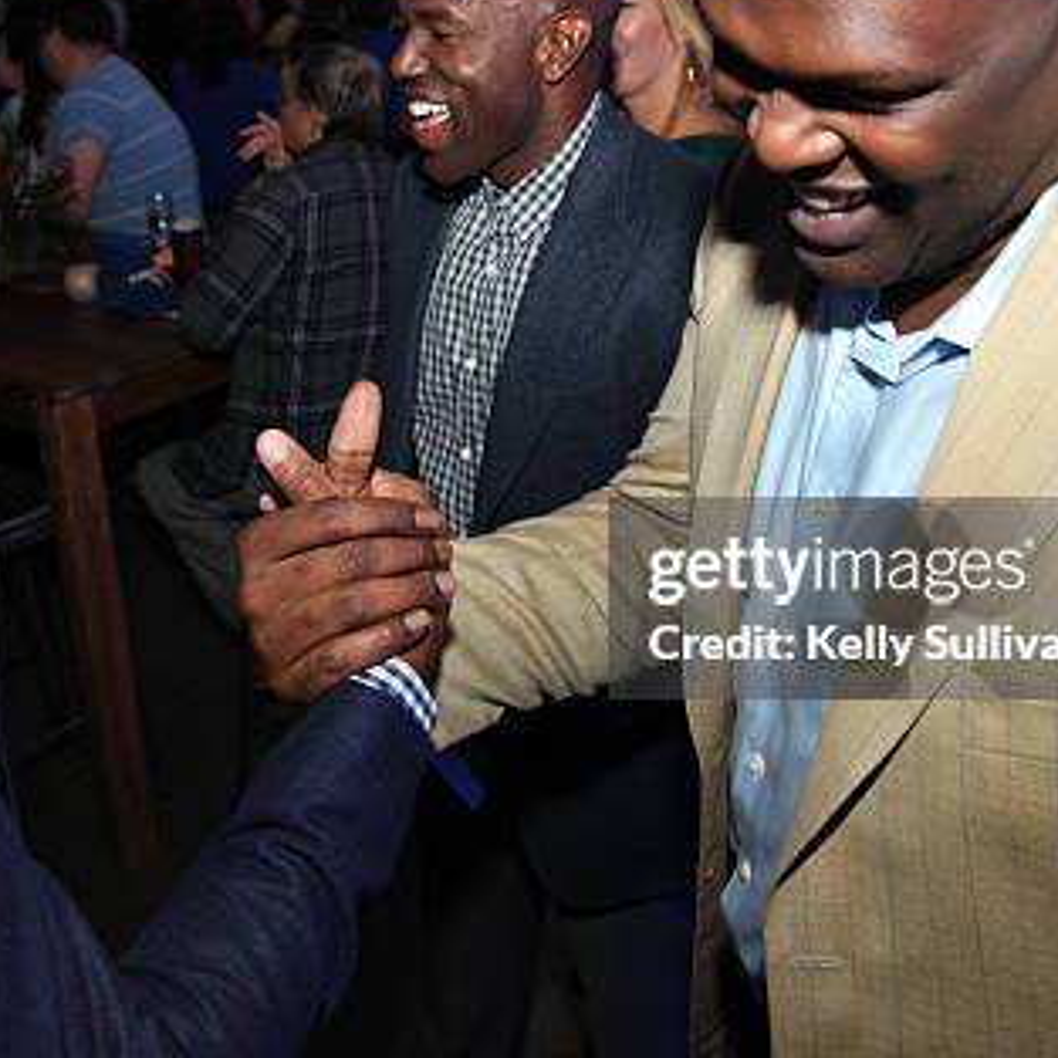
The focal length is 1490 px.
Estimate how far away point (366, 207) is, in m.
1.844
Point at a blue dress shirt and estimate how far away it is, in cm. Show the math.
Location: (843, 454)
Opposite edges: (741, 961), (1046, 190)
Span in the image = √((1046 − 741)² + (961 − 190)²) = 829 px
Actual span ≈ 52.4 cm
Distance from the camera = focal length × actual span / span in the image = 1490 × 52.4 / 829 = 94.2 cm
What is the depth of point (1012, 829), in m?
0.838
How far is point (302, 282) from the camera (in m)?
1.841
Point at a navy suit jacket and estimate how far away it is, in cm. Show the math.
Location: (559, 454)
Opposite edges: (599, 907), (606, 103)
Span in the image = √((606 − 599)² + (907 − 103)²) = 804 px
Actual span ≈ 78.2 cm
Distance from the camera = focal length × actual span / span in the image = 1490 × 78.2 / 804 = 144.9 cm
